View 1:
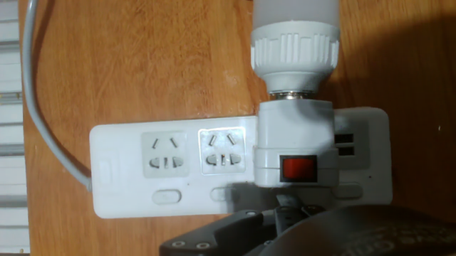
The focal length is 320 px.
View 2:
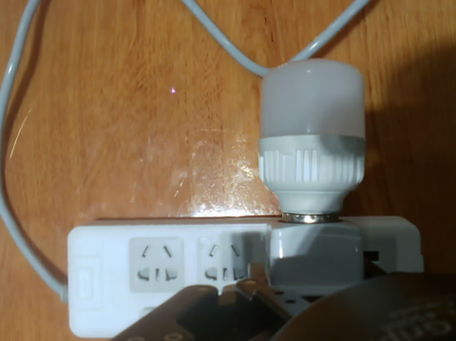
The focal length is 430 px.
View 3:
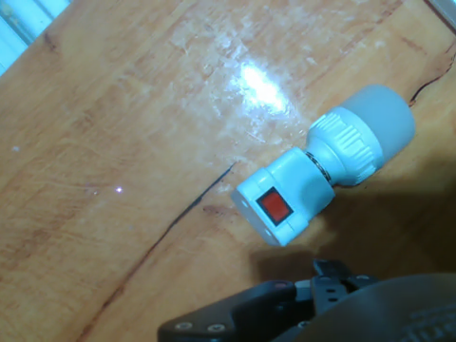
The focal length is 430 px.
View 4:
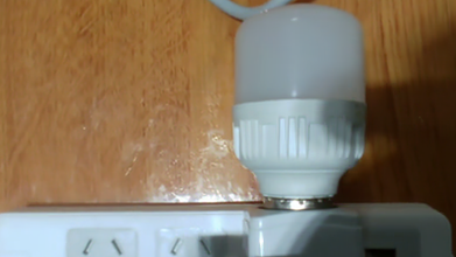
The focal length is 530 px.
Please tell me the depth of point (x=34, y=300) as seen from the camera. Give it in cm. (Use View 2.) ~30.6 cm
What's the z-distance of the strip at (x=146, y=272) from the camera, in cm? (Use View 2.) ~26.5 cm
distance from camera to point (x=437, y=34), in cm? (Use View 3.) ~29.0 cm
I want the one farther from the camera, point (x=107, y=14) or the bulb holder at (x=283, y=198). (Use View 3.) Point (x=107, y=14)
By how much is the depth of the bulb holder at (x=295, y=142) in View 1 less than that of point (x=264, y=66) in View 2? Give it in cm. 12.7 cm
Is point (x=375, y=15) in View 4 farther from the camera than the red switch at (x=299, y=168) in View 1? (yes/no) Yes
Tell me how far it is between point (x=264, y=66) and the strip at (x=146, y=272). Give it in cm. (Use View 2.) ~15.6 cm
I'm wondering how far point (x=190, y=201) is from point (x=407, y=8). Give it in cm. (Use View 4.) ~14.8 cm
